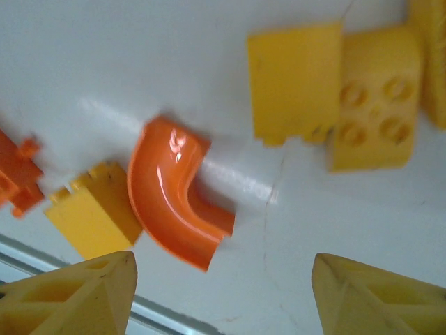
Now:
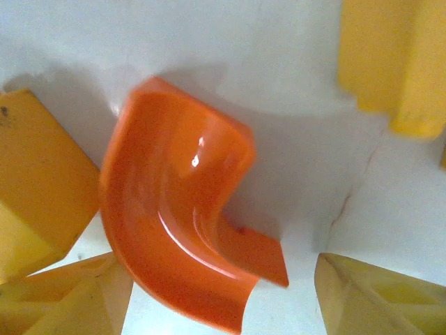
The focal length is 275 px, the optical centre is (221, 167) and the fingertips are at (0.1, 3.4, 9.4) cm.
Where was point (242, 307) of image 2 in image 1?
[210, 255]
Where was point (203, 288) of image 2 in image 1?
[185, 239]
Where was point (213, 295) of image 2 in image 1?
[192, 244]
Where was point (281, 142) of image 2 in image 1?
[227, 152]
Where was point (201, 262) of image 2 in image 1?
[184, 222]
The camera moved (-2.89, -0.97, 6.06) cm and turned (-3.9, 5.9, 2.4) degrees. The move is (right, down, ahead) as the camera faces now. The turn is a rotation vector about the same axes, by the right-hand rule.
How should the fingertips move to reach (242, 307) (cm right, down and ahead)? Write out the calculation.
Match in image 1: (210, 255)
Lens distortion: small
Without the rotation = (210, 255) rotated by (3.9, -5.9, -2.4) degrees = (185, 236)
Parallax in y = 236 - 307 = -71 px
Pixels from centre = 236 - 167 = 69 px
Depth = (focal length * move down - pixels from centre * move ahead) / parallax = (275 * (-0.97) - 69 * 6.06) / (-71) = (-266.75 - 418.14) / (-71) = -684.89 / (-71) = 9.6 cm
Right of the camera = (x - centre x) * depth / focal length = (242 - 221) * 9.6 / 275 = 0.7 cm
Down from the camera = (y - centre y) * depth / focal length = (307 - 167) * 9.6 / 275 = 4.9 cm
From the fingertips = (right, down, depth) - fingertips = (0.7, 4.9, 9.6) - (0.1, 3.4, 9.4) = (0.6, 1.5, 0.2) cm
Would the fingertips close on that exact spot? maybe
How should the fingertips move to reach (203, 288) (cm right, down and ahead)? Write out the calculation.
Match in image 1: (185, 239)
Lens distortion: small
Without the rotation = (185, 239) rotated by (3.9, -5.9, -2.4) degrees = (159, 222)
Parallax in y = 222 - 288 = -66 px
Pixels from centre = 222 - 167 = 55 px
Depth = (focal length * move down - pixels from centre * move ahead) / parallax = (275 * (-0.97) - 55 * 6.06) / (-66) = (-266.75 - 333.3) / (-66) = -600.05 / (-66) = 9.1 cm
Right of the camera = (x - centre x) * depth / focal length = (203 - 221) * 9.1 / 275 = -0.6 cm
Down from the camera = (y - centre y) * depth / focal length = (288 - 167) * 9.1 / 275 = 4.0 cm
From the fingertips = (right, down, depth) - fingertips = (-0.6, 4.0, 9.1) - (0.1, 3.4, 9.4) = (-0.7, 0.6, -0.3) cm
Would the fingertips close on that exact spot? yes
